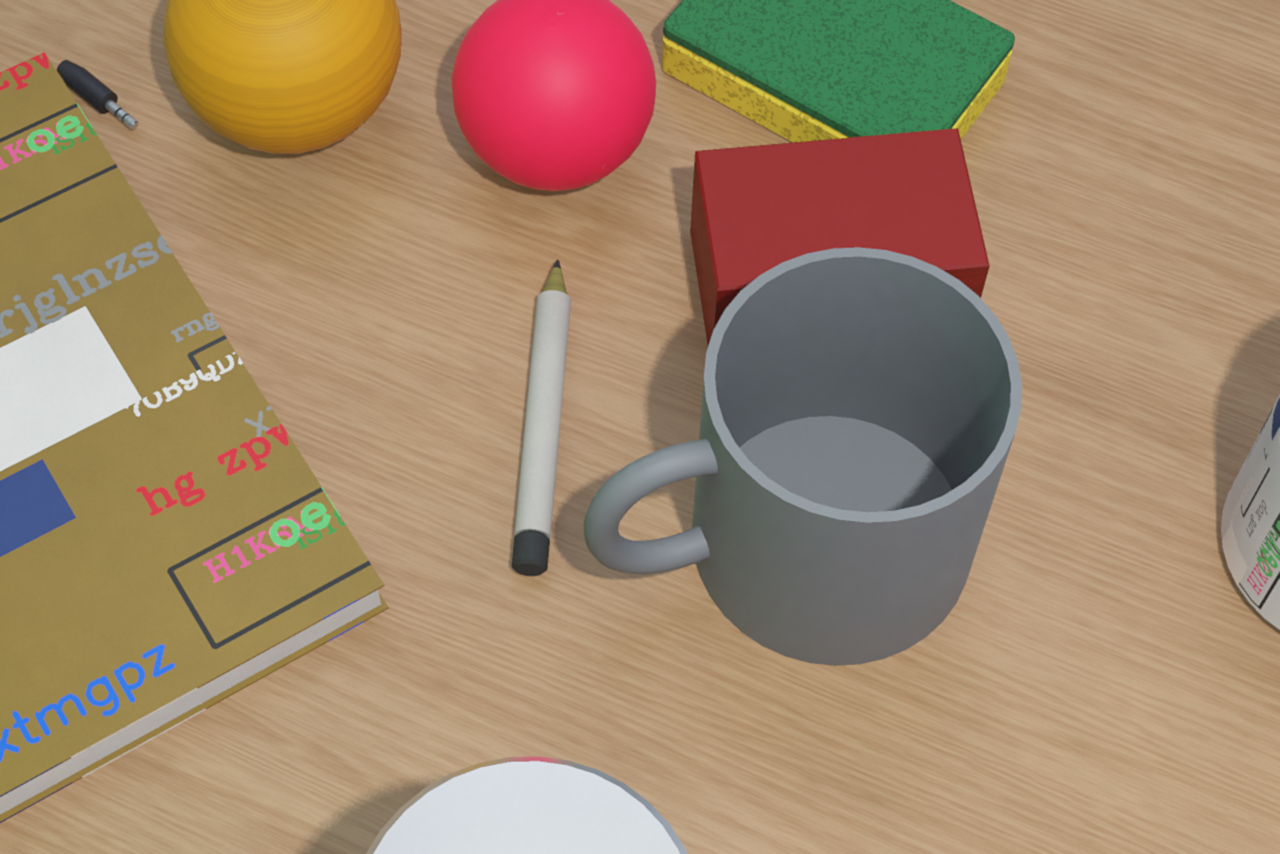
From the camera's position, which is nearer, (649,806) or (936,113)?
(649,806)

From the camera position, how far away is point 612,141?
2.370 feet

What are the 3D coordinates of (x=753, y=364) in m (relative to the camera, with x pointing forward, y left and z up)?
(0.669, -0.033, 0.018)

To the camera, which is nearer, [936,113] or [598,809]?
[598,809]

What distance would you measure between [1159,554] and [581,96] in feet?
0.749

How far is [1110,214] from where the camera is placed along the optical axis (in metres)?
0.760

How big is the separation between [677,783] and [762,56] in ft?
0.818

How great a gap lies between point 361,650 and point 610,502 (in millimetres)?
104

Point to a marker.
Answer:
[542, 428]

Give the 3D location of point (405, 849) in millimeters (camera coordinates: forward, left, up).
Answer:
(503, 52, -94)

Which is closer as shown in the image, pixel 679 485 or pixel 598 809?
pixel 598 809

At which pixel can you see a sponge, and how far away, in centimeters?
(840,63), 75.7 centimeters

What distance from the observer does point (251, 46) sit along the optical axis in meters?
0.710

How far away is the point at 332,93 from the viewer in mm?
722

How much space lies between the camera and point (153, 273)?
2.372 ft

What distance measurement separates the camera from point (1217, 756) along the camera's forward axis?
2.187ft

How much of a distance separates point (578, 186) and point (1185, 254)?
0.202 m

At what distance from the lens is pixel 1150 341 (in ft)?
2.415

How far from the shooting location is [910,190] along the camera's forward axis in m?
0.707
